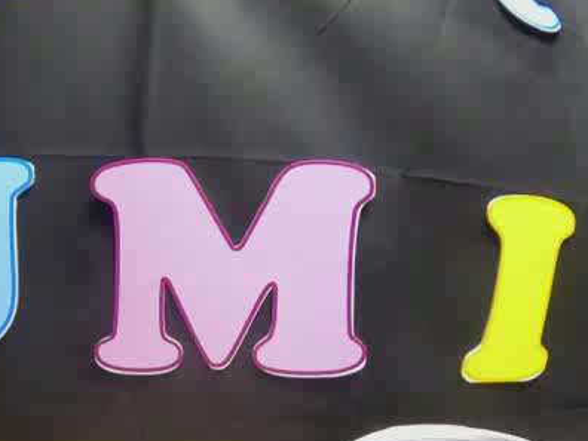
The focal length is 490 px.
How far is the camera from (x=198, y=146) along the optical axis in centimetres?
60.6

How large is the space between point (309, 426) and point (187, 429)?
16.7 centimetres

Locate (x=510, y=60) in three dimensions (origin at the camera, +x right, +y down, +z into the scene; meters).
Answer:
(0.393, -0.327, 0.735)

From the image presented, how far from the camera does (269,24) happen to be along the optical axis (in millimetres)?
659

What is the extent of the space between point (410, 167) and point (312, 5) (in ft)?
1.04

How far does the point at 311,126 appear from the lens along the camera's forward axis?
2.097 ft

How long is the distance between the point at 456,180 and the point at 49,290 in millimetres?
584

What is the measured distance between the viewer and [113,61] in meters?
0.61

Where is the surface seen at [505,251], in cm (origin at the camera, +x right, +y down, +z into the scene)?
(31.7, 3.8, 65.8)

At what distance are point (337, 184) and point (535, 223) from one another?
0.33 metres

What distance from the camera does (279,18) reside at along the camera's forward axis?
66.4 centimetres

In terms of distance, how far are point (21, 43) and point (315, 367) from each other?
0.67m

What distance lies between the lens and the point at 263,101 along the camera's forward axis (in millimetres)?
633

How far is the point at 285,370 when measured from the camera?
58.2 centimetres

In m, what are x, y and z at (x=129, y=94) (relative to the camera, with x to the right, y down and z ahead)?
(-0.211, -0.202, 0.602)

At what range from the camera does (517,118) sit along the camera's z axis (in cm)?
71.0

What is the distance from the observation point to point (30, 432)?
52.0 centimetres

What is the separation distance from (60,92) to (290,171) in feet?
1.11
